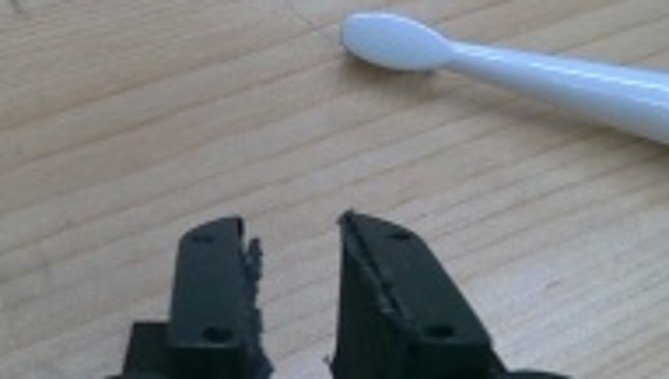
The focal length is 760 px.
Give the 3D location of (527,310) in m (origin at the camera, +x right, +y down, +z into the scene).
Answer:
(0.038, 0.025, 0.160)

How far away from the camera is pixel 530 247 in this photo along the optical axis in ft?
0.553

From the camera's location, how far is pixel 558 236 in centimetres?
17.1

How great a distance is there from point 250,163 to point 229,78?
25mm

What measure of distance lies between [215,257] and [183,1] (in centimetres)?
11.9

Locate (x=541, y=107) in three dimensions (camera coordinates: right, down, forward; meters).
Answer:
(0.047, -0.019, 0.190)

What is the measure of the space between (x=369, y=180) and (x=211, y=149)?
0.117 feet

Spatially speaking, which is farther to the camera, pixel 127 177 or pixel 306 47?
pixel 306 47

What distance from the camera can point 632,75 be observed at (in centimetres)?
17.7

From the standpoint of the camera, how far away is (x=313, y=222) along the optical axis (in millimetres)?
164

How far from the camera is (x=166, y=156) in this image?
6.59 inches

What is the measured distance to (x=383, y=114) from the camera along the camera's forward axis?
0.183 m

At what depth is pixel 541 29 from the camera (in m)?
0.205

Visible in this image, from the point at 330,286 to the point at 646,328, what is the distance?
63 millimetres

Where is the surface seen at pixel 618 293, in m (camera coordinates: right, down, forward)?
(0.057, 0.021, 0.165)

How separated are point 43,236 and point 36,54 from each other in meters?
0.052

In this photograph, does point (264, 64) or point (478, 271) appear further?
point (264, 64)

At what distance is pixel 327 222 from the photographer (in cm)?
16.4

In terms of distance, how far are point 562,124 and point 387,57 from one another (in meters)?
0.044

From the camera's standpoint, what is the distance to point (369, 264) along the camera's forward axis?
0.093 meters
